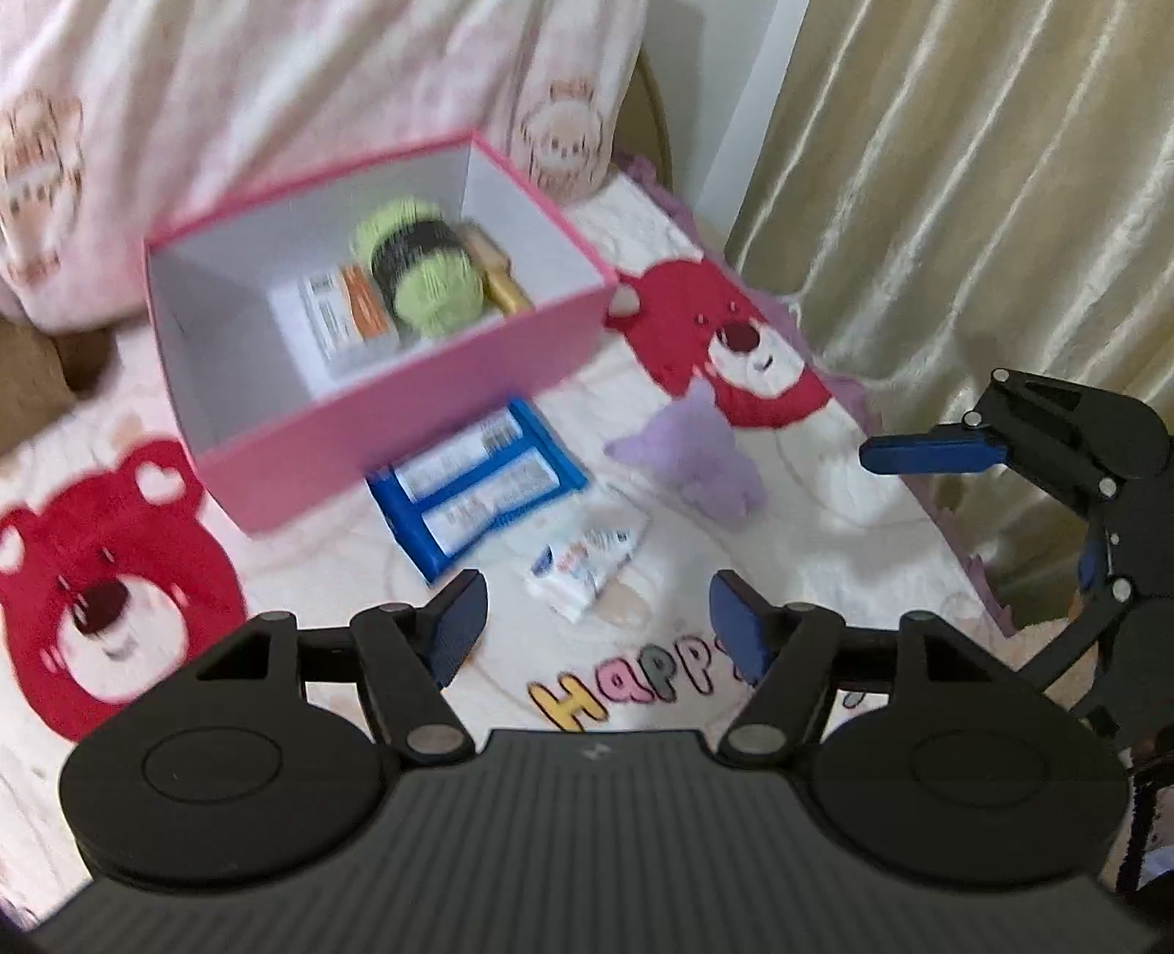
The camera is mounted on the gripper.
From the viewpoint of the camera, is the purple plush to the right or left of the pink box @ x=410, y=412?
Right.
To bring the purple plush to the blue package, should the robot move it toward the left or the right side of the image?
Left.
Which horizontal direction in the frame leads the small white packet to the white-and-orange carton @ x=337, y=316?
Left.
the move from the green yarn ball @ x=421, y=268 to the small white packet @ x=587, y=569 in camera left/right, up/down, forward/back? I need it in inches.
Right 4.7 inches, down 8.1 inches, back 1.0 inches.
Is the width of the blue package greater than 1.5 inches?
Yes.
